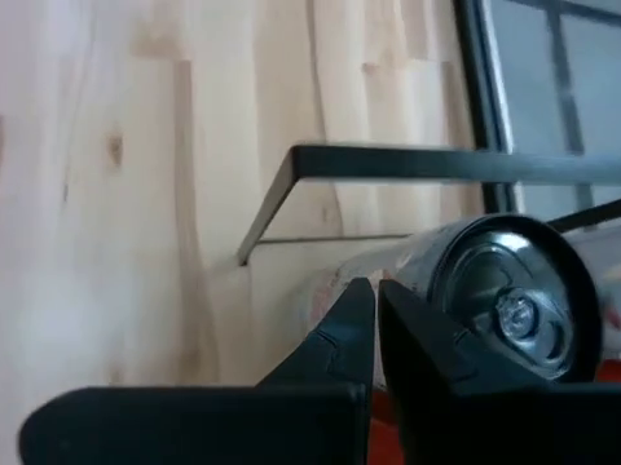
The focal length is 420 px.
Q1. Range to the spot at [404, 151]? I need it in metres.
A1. About 0.126 m from the camera.

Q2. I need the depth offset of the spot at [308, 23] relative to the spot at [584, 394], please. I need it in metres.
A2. by 0.300 m

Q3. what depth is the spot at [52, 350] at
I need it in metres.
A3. I'd say 0.251 m.

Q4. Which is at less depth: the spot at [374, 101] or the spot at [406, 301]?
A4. The spot at [406, 301].

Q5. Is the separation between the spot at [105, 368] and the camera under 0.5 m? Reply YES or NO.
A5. YES

